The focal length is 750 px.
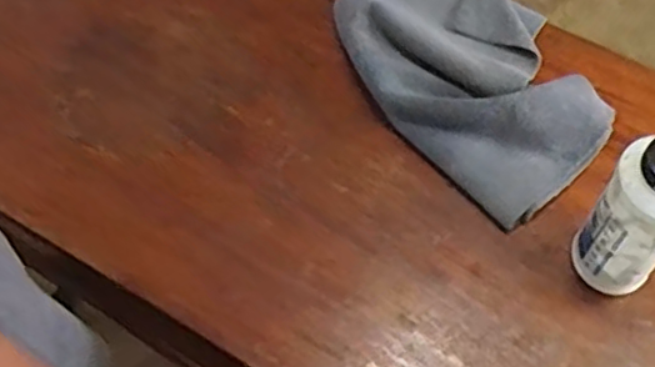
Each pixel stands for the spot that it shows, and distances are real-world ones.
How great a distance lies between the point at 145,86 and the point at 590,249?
0.388m

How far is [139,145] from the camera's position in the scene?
627 mm

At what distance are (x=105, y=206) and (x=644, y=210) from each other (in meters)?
0.395

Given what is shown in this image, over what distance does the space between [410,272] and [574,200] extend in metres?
0.148

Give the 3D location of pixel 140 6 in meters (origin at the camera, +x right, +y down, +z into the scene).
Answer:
(-0.170, -0.163, 0.698)

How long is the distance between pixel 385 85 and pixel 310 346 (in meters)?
0.216

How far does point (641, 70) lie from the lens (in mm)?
650

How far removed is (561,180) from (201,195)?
28.6 centimetres

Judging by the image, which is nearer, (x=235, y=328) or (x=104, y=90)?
(x=235, y=328)

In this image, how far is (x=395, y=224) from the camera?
0.596m

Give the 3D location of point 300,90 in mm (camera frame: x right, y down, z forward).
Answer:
(-23, -81, 650)

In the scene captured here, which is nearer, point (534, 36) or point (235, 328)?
point (235, 328)

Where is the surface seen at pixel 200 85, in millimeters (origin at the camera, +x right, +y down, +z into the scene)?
(-107, -84, 649)

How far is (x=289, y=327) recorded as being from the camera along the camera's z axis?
561mm

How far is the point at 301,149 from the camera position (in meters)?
0.624

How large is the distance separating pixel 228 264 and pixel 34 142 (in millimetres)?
192

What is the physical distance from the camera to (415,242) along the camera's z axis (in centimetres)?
58.7

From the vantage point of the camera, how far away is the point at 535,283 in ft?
1.871

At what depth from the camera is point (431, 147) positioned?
0.610 meters

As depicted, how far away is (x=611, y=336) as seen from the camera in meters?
0.548
